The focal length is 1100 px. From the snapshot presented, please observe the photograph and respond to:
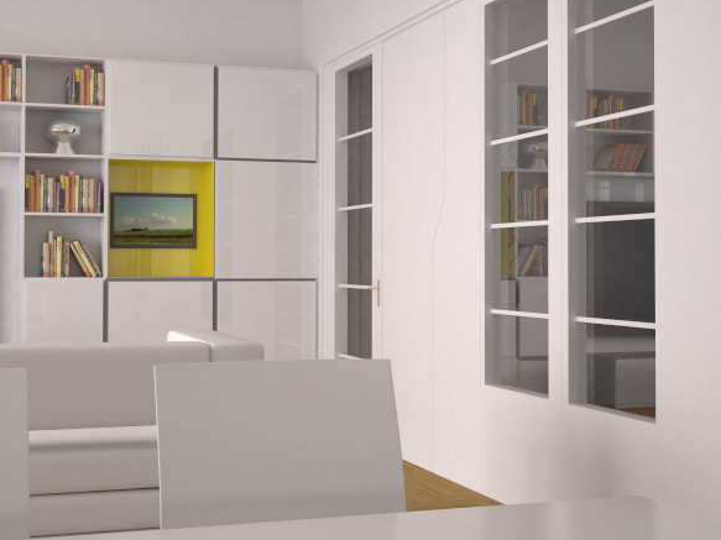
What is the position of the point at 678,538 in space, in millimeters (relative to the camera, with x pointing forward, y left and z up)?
(1618, -457, -387)

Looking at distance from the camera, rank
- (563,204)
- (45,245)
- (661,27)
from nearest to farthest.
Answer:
(661,27), (563,204), (45,245)

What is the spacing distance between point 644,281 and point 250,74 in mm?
4062

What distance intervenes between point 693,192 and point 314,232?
13.6ft

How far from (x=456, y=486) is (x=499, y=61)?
83.2 inches

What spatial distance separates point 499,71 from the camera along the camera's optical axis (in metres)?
5.29

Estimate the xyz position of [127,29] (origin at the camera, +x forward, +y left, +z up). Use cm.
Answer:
(763, 164, 170)

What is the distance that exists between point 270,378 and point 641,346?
243 centimetres

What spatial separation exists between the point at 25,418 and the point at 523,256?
344cm

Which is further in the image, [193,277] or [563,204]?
[193,277]

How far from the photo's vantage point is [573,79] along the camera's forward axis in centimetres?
463

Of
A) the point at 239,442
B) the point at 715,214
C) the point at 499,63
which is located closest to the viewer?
the point at 239,442

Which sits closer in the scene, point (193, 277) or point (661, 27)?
point (661, 27)

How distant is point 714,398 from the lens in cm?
376

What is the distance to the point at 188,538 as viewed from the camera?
1.58 metres

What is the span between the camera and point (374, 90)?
6687 mm

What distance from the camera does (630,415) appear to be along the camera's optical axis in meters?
4.29

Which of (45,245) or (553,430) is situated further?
(45,245)

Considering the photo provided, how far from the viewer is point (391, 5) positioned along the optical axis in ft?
21.2

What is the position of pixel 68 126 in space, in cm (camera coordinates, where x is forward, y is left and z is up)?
(715, 193, 95)

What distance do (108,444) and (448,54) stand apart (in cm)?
301

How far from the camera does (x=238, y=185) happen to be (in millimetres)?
7520

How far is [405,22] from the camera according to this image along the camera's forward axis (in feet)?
20.3
